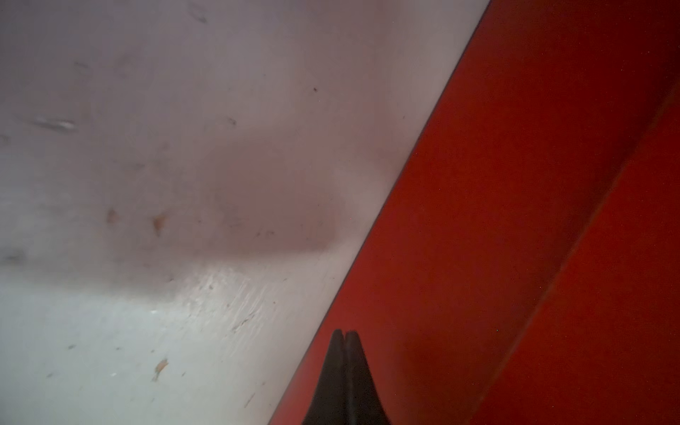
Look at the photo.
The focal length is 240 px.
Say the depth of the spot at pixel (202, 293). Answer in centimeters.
10.0 centimeters.
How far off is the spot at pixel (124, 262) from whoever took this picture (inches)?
3.2 inches.
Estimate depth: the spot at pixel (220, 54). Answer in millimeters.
76 millimeters.
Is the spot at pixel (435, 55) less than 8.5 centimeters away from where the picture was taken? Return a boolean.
False
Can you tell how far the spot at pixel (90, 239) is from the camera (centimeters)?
7.5 centimeters.
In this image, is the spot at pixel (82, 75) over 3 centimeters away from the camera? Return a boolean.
True
